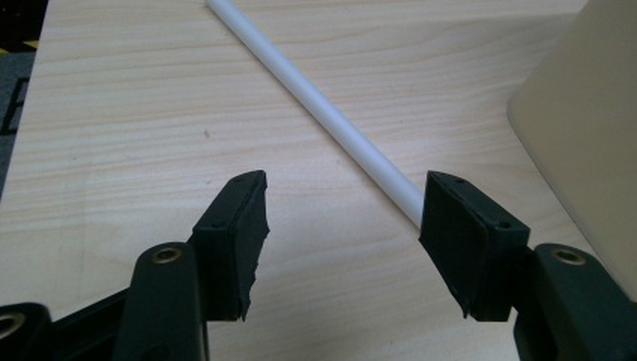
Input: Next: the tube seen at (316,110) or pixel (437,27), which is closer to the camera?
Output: The tube seen at (316,110).
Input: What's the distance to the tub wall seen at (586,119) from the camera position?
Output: 147 mm.
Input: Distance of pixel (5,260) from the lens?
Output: 132 mm.
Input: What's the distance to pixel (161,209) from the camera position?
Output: 148 mm.
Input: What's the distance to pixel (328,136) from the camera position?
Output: 176 mm.
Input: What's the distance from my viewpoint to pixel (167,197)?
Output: 151 mm.
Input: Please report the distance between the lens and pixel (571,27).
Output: 148 mm.
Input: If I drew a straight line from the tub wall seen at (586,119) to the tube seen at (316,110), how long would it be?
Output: 127 mm.
